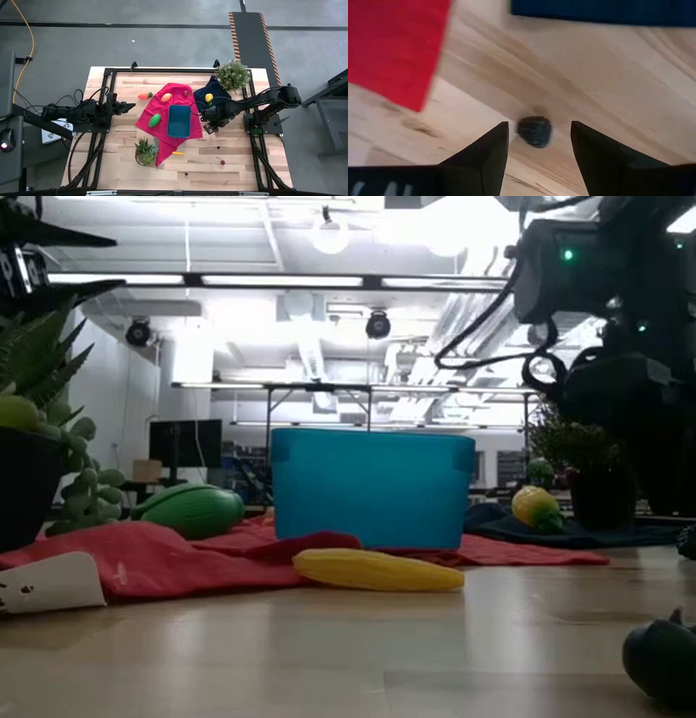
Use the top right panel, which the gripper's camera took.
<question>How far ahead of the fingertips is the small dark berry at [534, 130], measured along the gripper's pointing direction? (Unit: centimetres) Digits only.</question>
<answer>1.7</answer>
